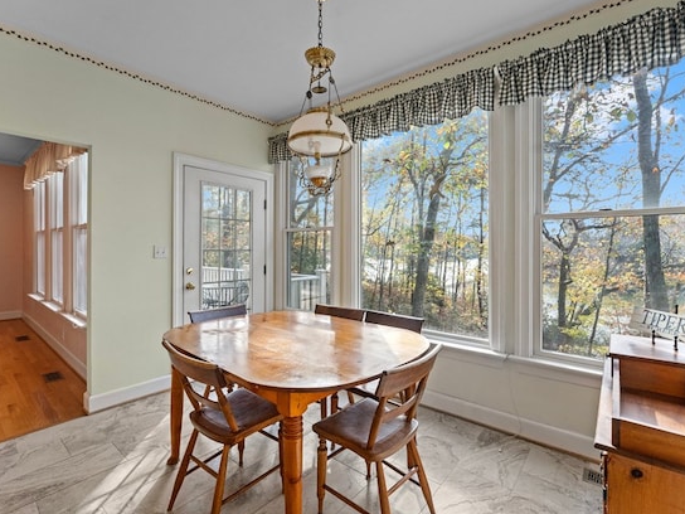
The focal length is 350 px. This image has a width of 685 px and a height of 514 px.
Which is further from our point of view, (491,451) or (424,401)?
(424,401)

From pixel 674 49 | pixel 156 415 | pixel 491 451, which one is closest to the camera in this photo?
pixel 674 49

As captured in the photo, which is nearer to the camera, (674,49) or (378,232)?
(674,49)

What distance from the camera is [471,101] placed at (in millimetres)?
2448

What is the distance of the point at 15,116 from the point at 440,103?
291cm

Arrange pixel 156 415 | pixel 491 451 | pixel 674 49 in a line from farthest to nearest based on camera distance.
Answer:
pixel 156 415 > pixel 491 451 > pixel 674 49

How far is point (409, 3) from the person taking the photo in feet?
6.72

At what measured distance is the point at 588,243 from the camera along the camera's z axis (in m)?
2.17

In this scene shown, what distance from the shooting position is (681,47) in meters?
1.75

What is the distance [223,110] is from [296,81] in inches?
37.7

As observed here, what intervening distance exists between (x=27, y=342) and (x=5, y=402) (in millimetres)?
2149

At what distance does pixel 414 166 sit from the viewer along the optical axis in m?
2.95

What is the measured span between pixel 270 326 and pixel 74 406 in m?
1.92

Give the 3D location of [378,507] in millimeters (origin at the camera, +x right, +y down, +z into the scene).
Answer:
(176, 1218, 1722)

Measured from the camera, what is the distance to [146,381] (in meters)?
3.05

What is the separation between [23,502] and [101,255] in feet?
5.29

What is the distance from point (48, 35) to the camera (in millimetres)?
2422

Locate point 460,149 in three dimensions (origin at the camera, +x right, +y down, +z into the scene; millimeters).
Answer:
(906, -826, 2712)

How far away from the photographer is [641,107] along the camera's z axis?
2015 mm

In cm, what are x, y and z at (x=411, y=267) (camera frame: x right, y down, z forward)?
(58, 9, 298)

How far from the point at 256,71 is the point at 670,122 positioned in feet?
9.09

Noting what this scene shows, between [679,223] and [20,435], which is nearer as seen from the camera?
[679,223]

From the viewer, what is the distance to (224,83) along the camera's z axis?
3097mm
